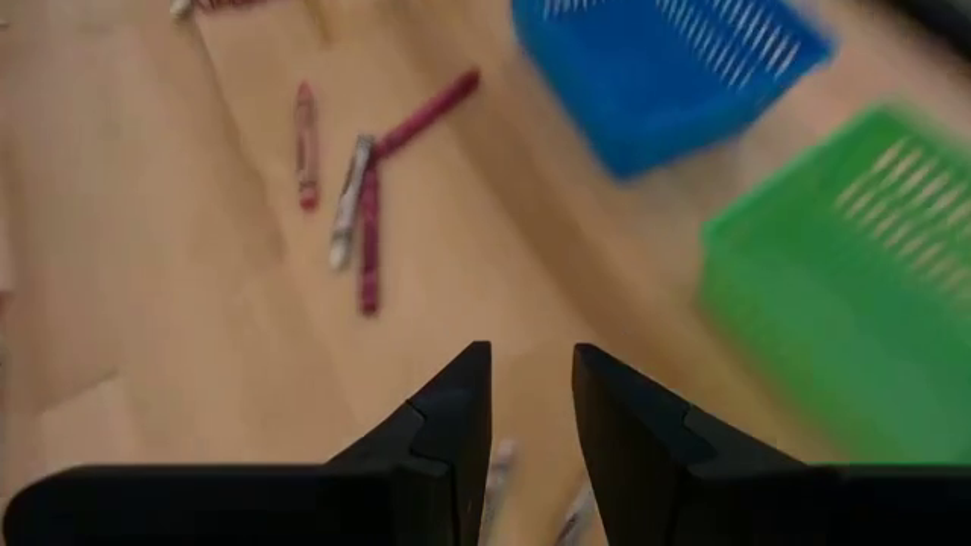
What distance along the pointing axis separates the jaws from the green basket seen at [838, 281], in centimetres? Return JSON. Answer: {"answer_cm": 12.0}
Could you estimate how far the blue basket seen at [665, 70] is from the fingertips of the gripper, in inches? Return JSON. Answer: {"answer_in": 9.9}
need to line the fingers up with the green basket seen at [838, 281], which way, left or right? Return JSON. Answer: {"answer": "right"}
